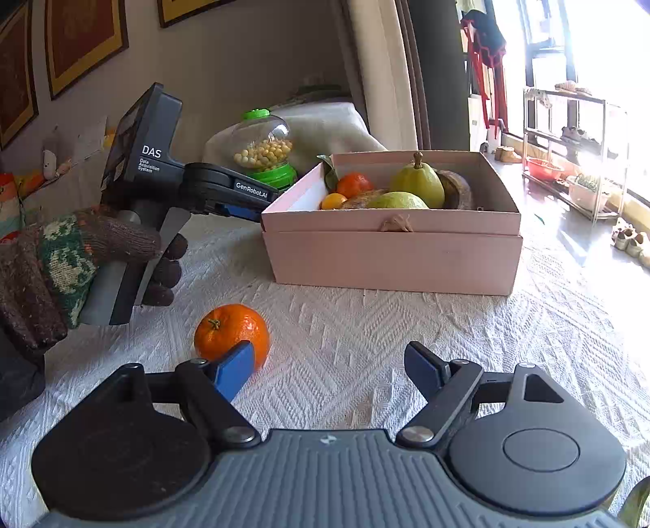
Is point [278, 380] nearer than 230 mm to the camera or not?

yes

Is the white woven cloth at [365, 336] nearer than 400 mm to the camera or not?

yes

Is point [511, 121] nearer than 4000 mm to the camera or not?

yes

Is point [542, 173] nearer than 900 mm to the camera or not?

no

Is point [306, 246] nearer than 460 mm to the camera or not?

yes

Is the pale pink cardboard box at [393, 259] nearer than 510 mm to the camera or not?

yes

